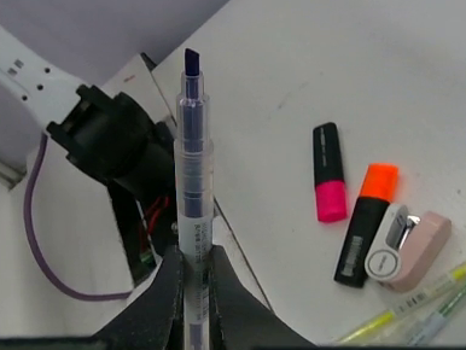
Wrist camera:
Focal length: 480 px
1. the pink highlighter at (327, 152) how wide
2.6 cm
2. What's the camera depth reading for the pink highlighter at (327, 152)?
43.2 cm
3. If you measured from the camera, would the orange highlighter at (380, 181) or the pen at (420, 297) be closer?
the pen
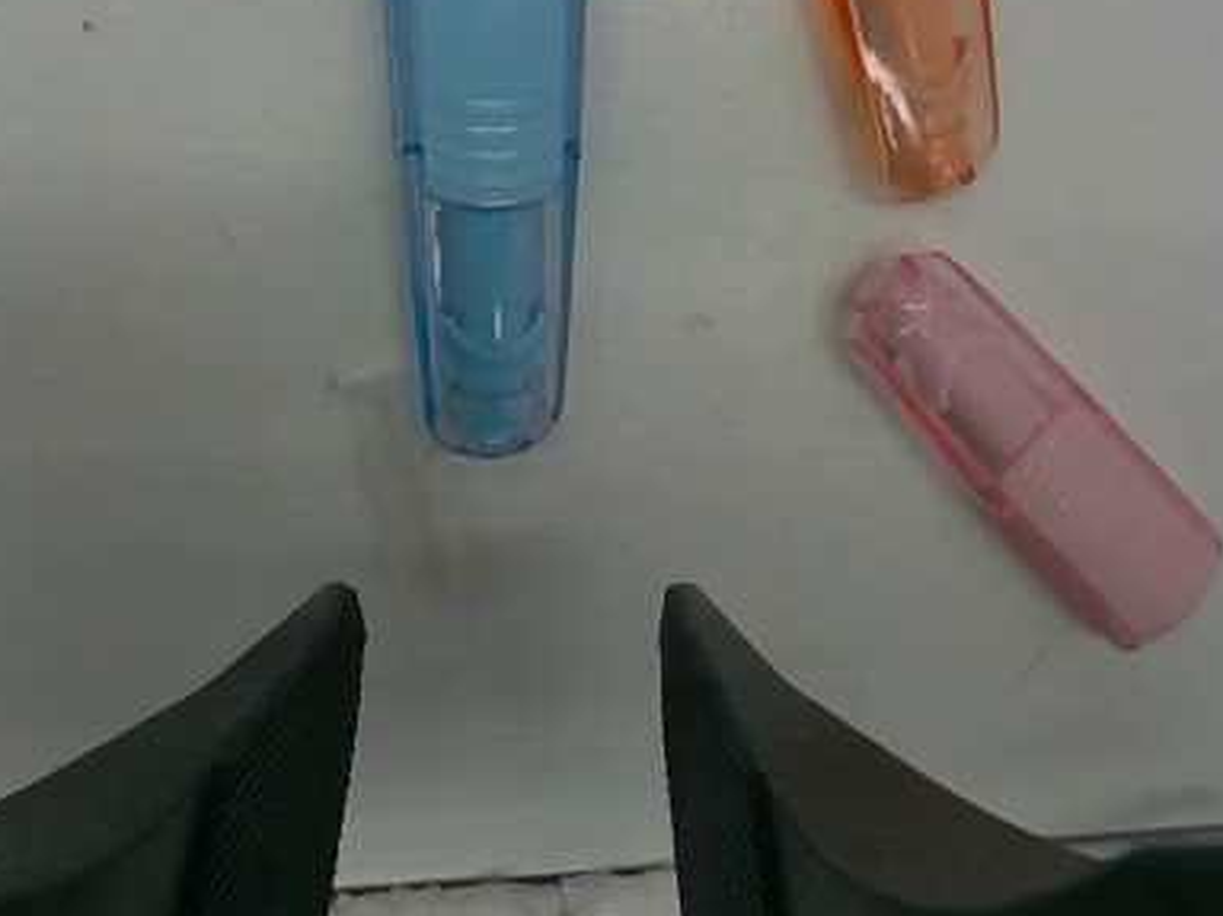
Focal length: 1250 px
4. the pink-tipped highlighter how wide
2.3 cm
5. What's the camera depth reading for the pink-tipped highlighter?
20.1 cm
